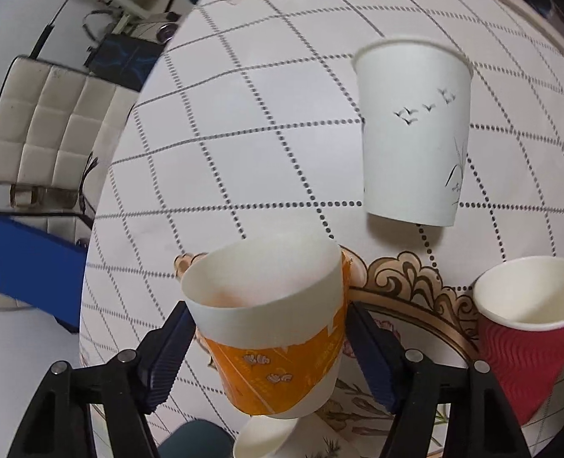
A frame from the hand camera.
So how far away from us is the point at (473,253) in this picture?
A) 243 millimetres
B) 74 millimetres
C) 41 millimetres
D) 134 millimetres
D) 134 millimetres
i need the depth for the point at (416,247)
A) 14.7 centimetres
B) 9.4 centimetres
A) 14.7 centimetres
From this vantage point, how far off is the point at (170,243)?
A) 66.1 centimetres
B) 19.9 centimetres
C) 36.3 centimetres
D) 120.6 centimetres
B) 19.9 centimetres
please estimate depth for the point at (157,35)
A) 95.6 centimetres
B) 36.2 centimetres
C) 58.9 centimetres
A) 95.6 centimetres
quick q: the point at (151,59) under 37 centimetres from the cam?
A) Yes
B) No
B) No
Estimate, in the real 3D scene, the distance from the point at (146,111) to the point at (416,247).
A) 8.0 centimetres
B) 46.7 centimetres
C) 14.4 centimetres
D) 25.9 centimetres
D) 25.9 centimetres
